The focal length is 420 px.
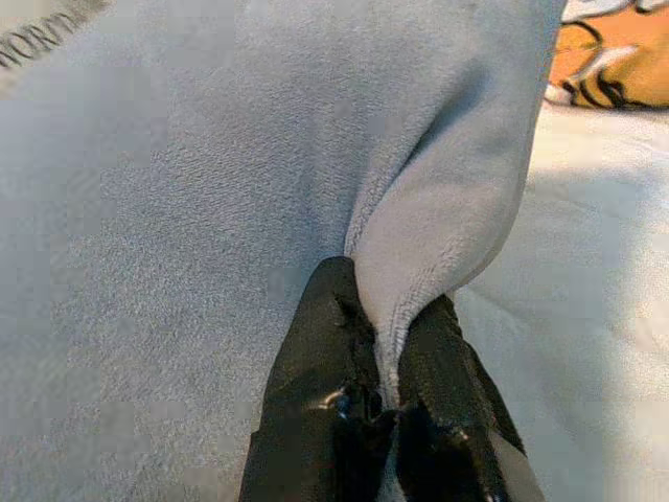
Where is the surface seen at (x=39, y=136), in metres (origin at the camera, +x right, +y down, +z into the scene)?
(-0.070, -0.027, 0.101)

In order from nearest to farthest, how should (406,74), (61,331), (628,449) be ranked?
(61,331), (406,74), (628,449)

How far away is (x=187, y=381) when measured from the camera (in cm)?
8.2

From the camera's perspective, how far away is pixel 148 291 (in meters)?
0.088

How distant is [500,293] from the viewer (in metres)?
0.259

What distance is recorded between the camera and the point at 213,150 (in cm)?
10.0

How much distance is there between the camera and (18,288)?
84 mm

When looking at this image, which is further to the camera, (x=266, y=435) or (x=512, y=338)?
(x=512, y=338)

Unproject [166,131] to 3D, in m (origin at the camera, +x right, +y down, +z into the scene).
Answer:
(-0.040, -0.028, 0.102)

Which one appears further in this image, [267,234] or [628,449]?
[628,449]

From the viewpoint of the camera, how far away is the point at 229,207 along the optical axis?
98 mm

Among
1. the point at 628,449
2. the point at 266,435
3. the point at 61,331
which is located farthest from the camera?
the point at 628,449

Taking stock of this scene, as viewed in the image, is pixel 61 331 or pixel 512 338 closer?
pixel 61 331

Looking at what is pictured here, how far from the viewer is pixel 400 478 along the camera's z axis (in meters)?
0.065

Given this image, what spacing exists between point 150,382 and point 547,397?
192 mm

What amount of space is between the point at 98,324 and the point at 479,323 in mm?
214

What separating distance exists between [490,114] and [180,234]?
3.01 inches

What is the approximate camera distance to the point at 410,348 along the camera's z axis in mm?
66

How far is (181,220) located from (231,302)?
2.2 cm

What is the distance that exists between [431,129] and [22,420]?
0.101m

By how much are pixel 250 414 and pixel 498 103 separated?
0.287 ft

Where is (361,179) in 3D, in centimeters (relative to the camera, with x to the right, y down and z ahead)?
(0.7, -1.6, 10.2)

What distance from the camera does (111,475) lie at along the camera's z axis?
2.86 inches
